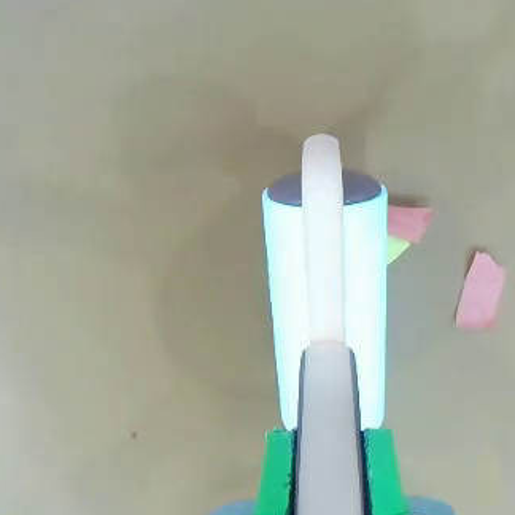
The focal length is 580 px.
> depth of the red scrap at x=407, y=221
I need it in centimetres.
24.5 cm
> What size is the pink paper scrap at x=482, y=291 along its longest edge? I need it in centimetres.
3.6 cm
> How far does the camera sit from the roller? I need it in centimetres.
16.4 cm
